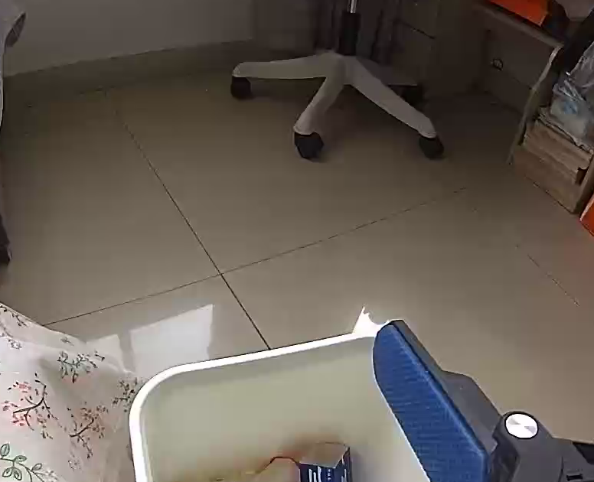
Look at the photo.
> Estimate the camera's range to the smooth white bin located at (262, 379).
0.342 m
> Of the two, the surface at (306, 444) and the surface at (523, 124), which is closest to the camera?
the surface at (306, 444)
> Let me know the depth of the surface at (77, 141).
0.963 m
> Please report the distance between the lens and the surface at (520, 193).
1.076 m
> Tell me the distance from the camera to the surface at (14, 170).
0.848 m
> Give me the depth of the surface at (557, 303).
0.812 m
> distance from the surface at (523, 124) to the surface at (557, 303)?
0.513 m
